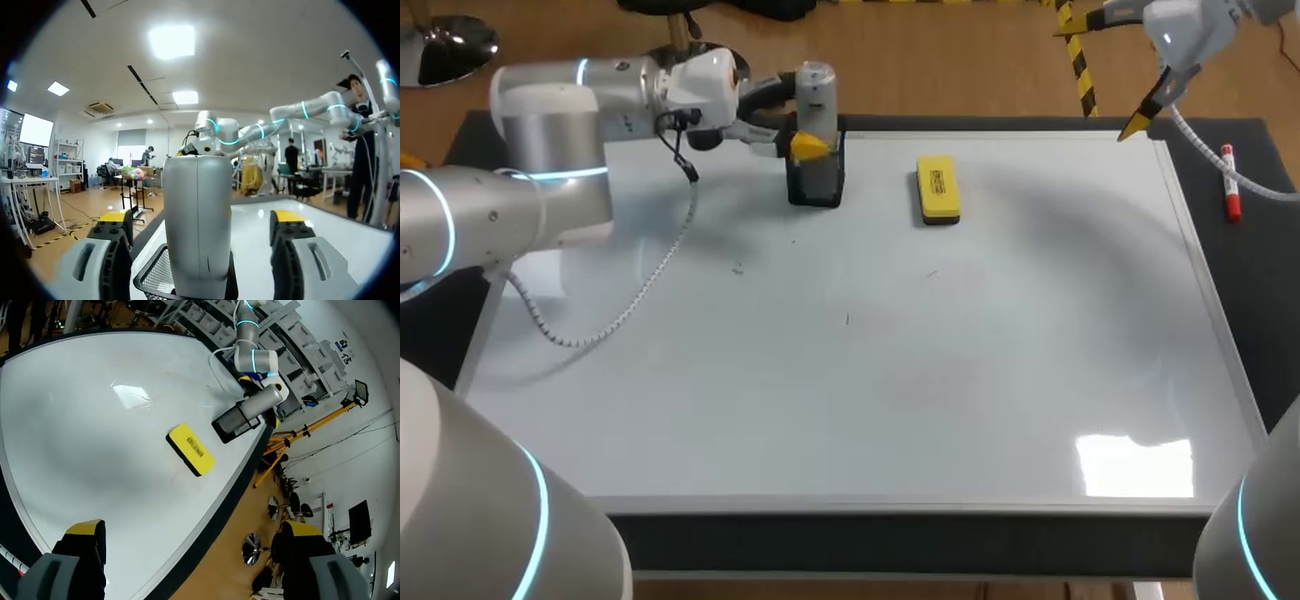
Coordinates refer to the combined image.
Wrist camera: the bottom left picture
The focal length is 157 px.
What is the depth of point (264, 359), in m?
0.421
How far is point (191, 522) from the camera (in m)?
0.274
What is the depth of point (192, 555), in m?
0.245
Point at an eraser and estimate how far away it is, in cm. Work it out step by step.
Pixel: (192, 449)
Opposite edges: (173, 427), (209, 472)
Apparent span = √((209 − 173)² + (472 − 427)²) = 58 px
Real span ≈ 11.3 cm
Depth = focal length × real span / apparent span = 157 × 11.3 / 58 = 30.6 cm
